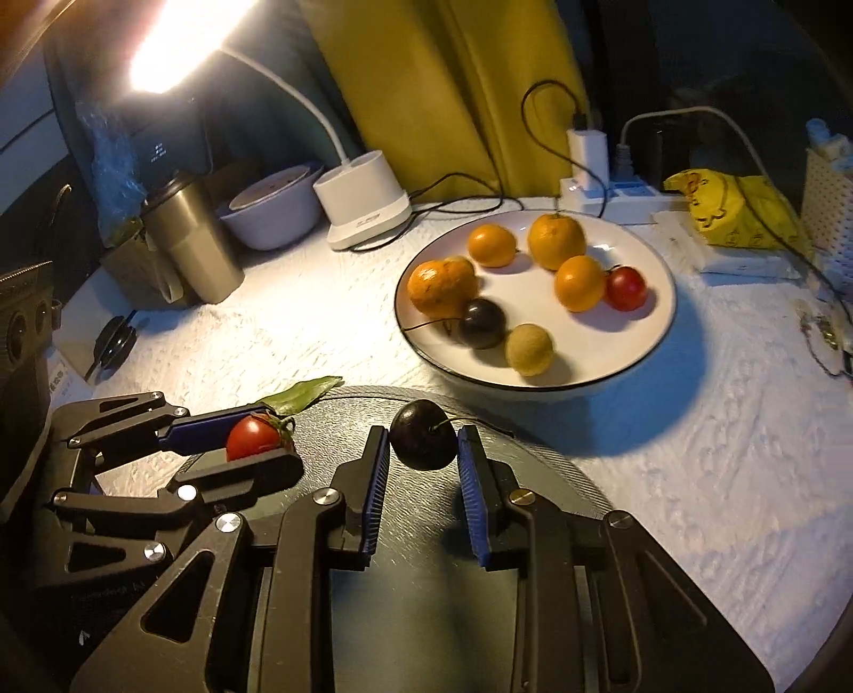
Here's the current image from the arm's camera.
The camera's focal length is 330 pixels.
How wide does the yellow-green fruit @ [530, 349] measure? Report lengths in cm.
Something like 2.6 centimetres.

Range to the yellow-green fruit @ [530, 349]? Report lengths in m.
The depth is 0.156 metres.

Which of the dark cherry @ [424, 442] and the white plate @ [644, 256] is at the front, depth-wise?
Closer: the dark cherry

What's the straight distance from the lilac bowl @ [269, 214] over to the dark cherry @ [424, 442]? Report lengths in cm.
Roughly 34.4 centimetres in a straight line.

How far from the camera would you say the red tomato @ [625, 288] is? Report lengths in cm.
It's roughly 16.6 centimetres from the lens.

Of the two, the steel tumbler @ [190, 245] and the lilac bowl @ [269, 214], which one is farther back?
It would be the lilac bowl.

